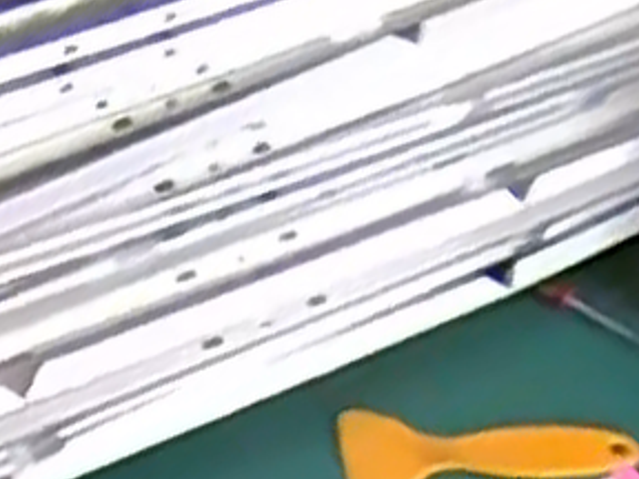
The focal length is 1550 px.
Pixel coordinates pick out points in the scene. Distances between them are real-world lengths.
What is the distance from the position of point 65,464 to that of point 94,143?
5.74 inches

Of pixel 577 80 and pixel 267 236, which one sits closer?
pixel 267 236

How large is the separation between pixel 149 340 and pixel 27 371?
52mm

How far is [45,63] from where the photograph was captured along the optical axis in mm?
662

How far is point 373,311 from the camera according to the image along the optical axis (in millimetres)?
662

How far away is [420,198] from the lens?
0.707m

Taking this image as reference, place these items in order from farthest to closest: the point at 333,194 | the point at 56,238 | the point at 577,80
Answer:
the point at 577,80, the point at 333,194, the point at 56,238

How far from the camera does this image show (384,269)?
0.663 metres

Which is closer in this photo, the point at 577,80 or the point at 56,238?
the point at 56,238

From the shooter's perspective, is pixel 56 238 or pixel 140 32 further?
pixel 140 32

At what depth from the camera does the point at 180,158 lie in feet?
2.176

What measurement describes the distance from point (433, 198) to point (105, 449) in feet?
0.675

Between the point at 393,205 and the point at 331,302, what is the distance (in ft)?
0.238

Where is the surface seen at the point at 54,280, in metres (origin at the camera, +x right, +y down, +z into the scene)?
(-0.105, 0.016, 0.613)

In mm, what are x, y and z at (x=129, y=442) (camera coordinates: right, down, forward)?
(-74, 79, 597)

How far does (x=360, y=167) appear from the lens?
0.705 metres

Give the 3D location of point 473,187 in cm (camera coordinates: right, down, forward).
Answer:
(7.1, -2.4, 72.1)

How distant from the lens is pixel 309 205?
2.235 feet

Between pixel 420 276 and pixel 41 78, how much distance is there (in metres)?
0.184

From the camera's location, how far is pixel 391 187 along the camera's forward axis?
701mm

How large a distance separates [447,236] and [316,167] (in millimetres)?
67

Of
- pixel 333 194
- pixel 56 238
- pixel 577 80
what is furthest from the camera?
pixel 577 80

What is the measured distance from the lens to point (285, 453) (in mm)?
666
